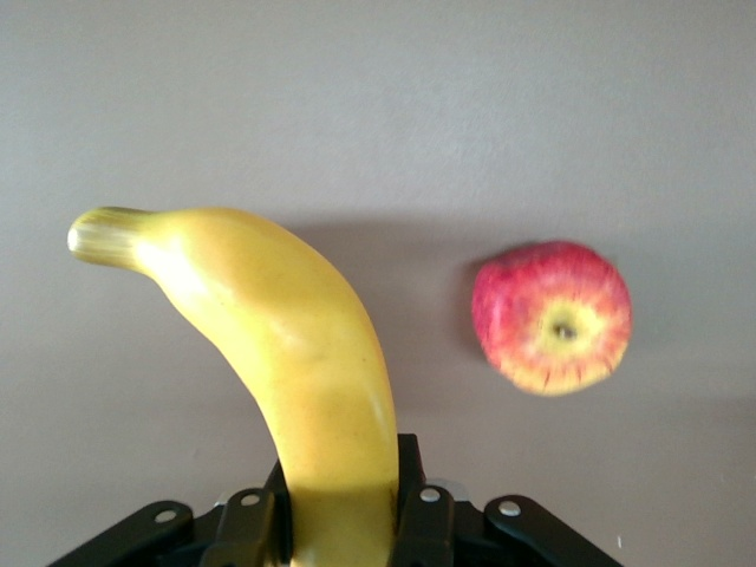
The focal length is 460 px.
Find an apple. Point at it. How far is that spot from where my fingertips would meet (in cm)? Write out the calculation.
Where the fingertips would meet: at (352, 461), depth ~ 16.4 cm
Apple: at (552, 307), depth ~ 19.0 cm
Forward = object depth - fingertip depth = 19.0 - 16.4 = 2.6 cm
Right of the fingertips ~ 8.1 cm
Down from the fingertips ~ -5.4 cm
Distance = sqrt(forward**2 + right**2 + down**2) = sqrt(2.6**2 + 8.1**2 + (-5.4)**2) = 10.1 cm
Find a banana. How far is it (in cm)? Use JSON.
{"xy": [279, 312], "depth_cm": 11.9}
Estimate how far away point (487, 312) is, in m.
0.204
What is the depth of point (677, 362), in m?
0.257
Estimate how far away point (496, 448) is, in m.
0.270
